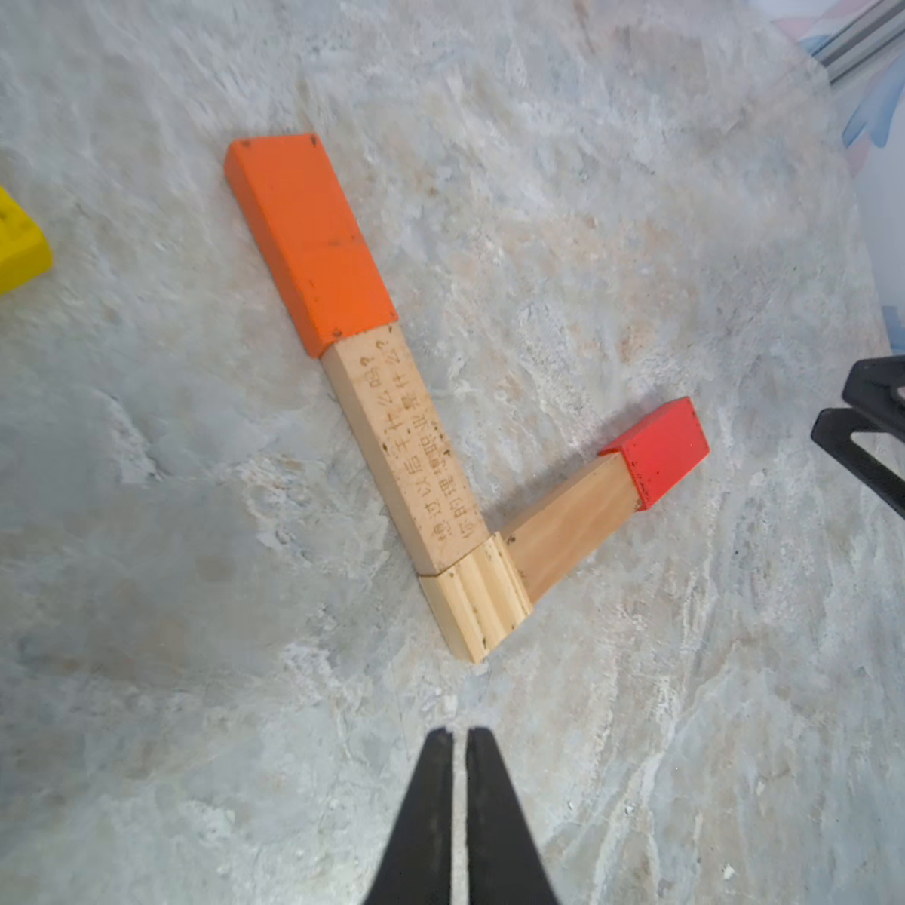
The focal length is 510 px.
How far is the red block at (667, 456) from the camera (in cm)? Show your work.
Physical span ≈ 3.4 cm
Edges: (640, 420), (683, 477)
Span in the image = √((683 - 640)² + (477 - 420)²) = 71 px
Depth = focal length × physical span / span in the image = 510 × 3.4 / 71 = 24.4 cm
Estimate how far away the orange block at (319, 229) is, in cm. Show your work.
Physical span ≈ 3.1 cm
Edges: (263, 256), (353, 214)
Span in the image = √((353 - 263)² + (256 - 214)²) = 99 px
Depth = focal length × physical span / span in the image = 510 × 3.1 / 99 = 16.0 cm
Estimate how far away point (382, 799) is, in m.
0.155
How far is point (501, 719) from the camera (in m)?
0.182
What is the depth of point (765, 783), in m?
0.262
